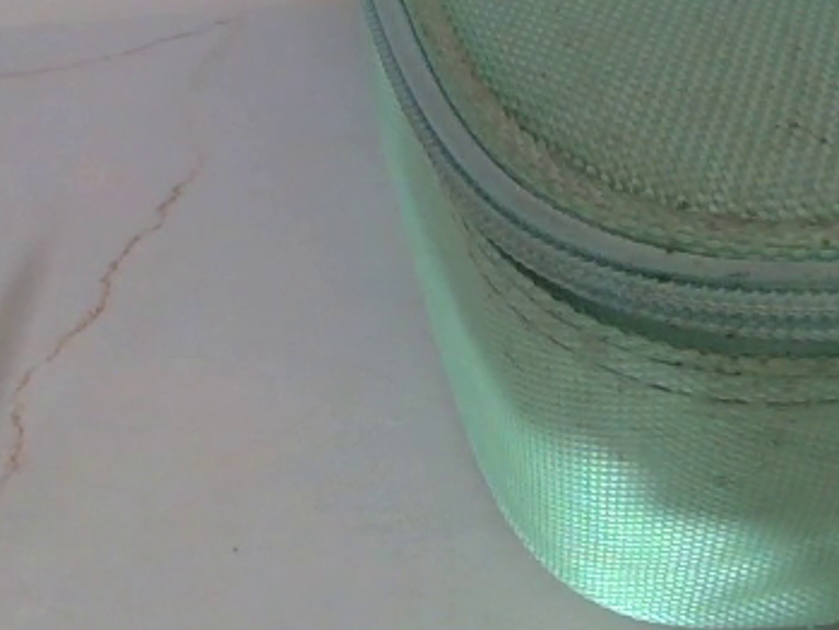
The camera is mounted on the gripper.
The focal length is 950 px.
[request] Find: distance between gripper tips and the mint-green zip case @ (748, 126). Reply in plain English.
[reply] Distance from the fingertips to the mint-green zip case @ (748, 126): 63 mm.
